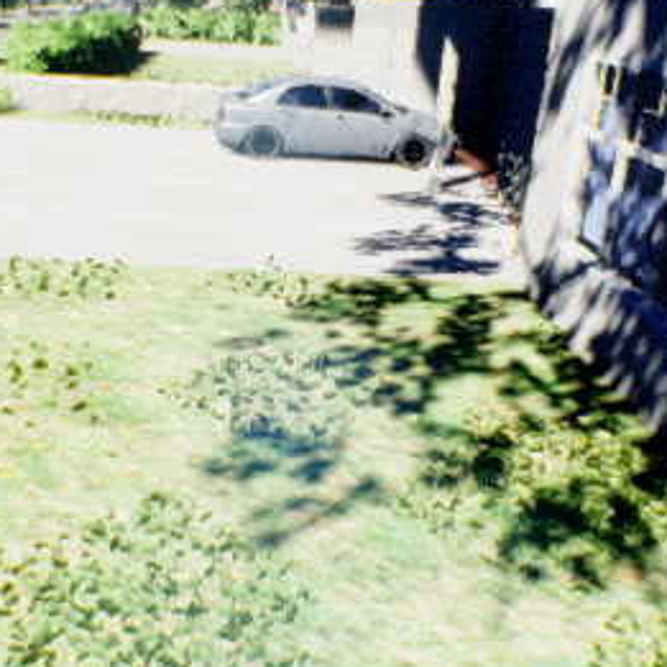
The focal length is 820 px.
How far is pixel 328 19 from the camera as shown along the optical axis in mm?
25025

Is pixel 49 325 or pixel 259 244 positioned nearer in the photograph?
pixel 49 325

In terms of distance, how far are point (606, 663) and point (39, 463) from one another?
3718 millimetres

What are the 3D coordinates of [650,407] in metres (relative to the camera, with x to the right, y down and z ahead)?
(2.58, 0.57, 7.05)

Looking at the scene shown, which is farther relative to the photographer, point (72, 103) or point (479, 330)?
point (72, 103)

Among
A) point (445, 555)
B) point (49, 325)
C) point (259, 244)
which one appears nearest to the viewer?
point (445, 555)

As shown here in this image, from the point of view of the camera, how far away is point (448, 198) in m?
14.2

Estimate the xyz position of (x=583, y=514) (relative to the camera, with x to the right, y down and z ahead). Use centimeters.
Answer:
(165, 117, 576)

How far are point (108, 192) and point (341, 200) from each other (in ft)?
12.4

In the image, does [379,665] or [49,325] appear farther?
[49,325]

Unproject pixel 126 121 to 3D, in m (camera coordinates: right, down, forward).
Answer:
(-5.04, -5.18, 19.04)

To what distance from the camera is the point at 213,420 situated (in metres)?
6.46

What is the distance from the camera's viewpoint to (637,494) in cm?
610

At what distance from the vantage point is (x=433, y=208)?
44.1 feet

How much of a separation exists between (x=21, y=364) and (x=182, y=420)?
1.70 meters

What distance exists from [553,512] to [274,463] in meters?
1.92

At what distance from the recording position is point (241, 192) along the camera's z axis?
1336 centimetres

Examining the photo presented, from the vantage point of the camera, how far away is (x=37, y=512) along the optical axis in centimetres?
519

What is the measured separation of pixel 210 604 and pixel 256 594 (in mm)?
270

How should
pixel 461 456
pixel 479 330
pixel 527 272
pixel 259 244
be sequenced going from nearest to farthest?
pixel 461 456 → pixel 479 330 → pixel 527 272 → pixel 259 244

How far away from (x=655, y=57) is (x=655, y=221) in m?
1.42

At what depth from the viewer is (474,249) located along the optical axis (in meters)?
11.4

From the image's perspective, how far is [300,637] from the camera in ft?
14.7
